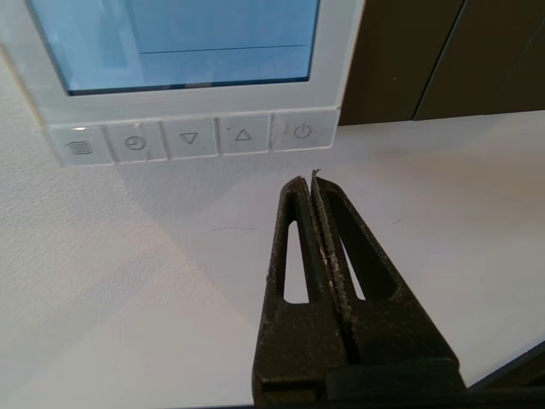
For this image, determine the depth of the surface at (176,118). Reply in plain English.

It's roughly 10.1 cm from the lens.

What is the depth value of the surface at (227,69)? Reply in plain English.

Looks like 9.3 cm.

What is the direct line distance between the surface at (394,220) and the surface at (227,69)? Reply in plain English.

Looks like 12.4 cm.

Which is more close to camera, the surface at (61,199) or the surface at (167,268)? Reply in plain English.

The surface at (61,199) is closer to the camera.

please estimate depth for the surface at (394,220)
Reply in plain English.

It's about 18.5 cm away.

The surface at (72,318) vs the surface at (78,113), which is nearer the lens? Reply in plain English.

Pretty sure it's the surface at (78,113).

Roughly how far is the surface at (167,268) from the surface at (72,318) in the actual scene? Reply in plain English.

roughly 7.2 cm

